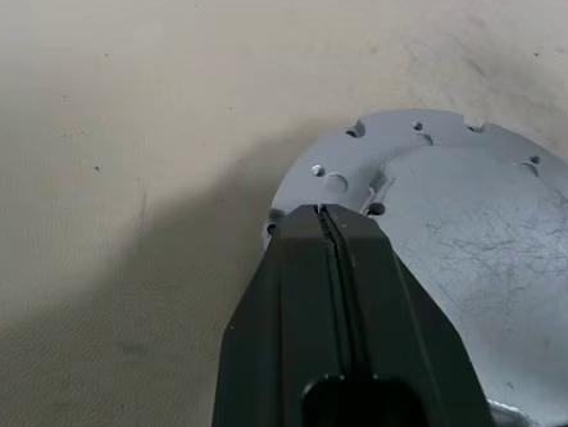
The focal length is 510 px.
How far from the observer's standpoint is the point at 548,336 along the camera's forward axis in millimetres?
98

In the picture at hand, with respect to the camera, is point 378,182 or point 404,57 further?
point 404,57

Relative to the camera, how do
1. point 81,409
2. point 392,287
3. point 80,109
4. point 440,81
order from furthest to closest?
point 440,81 > point 80,109 > point 81,409 > point 392,287

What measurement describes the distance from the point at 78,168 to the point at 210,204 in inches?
1.31

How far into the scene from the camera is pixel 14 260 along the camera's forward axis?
0.108 meters

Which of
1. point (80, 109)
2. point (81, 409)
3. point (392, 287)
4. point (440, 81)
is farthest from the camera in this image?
point (440, 81)

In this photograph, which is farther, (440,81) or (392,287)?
(440,81)

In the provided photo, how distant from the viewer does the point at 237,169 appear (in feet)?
0.441

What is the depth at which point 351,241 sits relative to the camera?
0.242 feet

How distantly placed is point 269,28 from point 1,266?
0.363 feet

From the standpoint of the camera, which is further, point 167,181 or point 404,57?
point 404,57

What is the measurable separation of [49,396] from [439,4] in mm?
195

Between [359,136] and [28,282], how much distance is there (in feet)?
0.267

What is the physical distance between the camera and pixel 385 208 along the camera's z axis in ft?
0.351

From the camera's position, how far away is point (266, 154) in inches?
5.52

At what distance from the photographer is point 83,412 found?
0.098m

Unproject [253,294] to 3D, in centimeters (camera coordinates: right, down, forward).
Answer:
(-0.4, 1.1, 7.2)

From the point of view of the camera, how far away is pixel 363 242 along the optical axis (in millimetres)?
74

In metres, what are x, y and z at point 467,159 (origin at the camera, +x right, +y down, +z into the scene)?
(0.043, -0.013, 0.118)

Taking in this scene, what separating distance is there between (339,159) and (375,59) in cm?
7.6

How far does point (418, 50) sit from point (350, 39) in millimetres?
28

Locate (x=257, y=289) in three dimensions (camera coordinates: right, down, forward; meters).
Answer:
(-0.004, 0.011, 0.072)

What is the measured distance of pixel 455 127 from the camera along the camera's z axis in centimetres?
12.9
